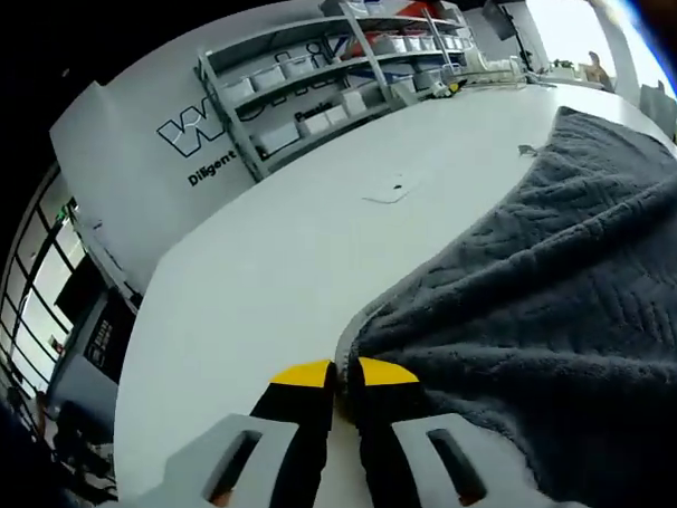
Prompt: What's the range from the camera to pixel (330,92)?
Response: 2323 millimetres.

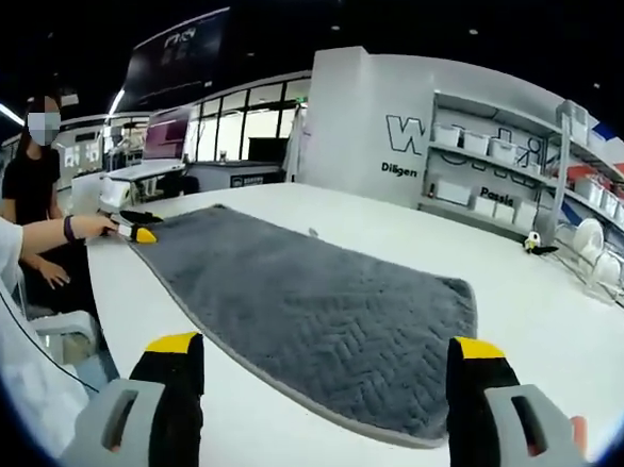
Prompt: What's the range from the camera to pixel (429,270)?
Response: 420 millimetres.

